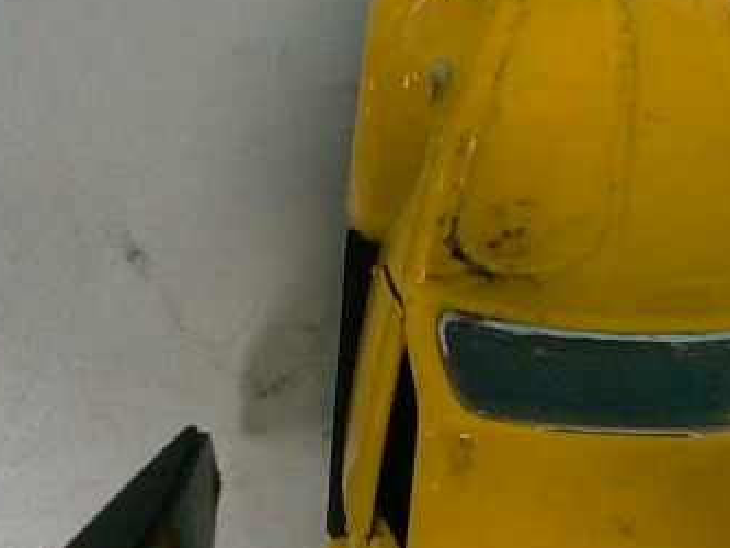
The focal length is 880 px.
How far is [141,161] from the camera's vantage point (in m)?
0.100

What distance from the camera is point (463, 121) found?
0.249ft

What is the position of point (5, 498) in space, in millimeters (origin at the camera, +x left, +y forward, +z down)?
(44, 109, 28)

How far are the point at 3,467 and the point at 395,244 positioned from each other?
58 millimetres

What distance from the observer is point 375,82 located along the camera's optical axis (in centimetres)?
8.0

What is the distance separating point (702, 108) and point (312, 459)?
0.211 feet

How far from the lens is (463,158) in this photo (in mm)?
76

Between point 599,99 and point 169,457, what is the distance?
54 millimetres

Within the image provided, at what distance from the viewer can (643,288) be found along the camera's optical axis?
0.078 m

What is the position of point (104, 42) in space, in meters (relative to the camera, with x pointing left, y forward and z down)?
(0.029, 0.096, -0.026)

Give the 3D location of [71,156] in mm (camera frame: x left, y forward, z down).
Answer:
(33, 99, -13)

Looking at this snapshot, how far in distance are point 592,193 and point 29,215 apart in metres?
0.063

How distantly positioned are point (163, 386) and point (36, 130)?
0.034m

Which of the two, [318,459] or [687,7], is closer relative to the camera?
[687,7]

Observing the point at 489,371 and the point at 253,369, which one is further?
the point at 253,369

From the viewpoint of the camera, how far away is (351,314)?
104 mm

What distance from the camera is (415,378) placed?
0.076m

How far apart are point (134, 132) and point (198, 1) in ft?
0.054

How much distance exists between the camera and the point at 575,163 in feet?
0.247

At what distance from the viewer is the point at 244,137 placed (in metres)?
0.100

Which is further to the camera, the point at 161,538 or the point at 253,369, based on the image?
the point at 253,369
